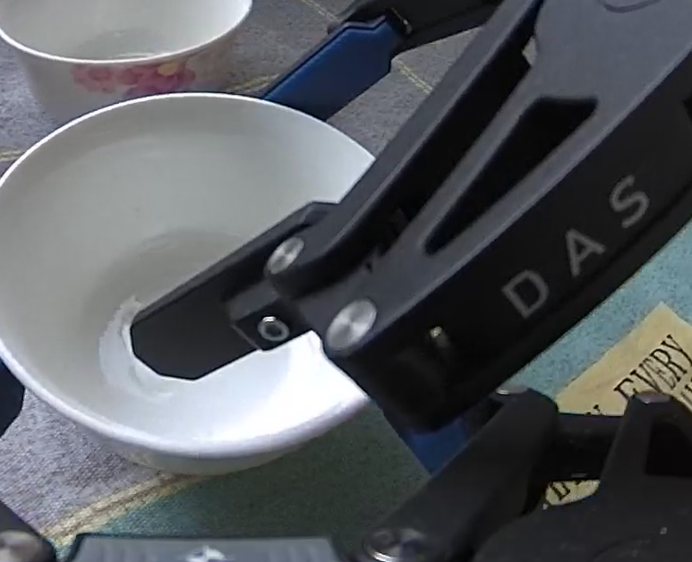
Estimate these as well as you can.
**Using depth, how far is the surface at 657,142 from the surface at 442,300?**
0.030 metres

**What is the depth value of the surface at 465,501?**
0.075 metres

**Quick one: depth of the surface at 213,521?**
0.177 metres

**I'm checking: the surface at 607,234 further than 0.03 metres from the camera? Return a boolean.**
true

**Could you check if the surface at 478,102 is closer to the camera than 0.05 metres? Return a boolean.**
false

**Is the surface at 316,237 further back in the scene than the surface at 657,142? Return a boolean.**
true

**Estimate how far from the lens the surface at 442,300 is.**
0.075 metres

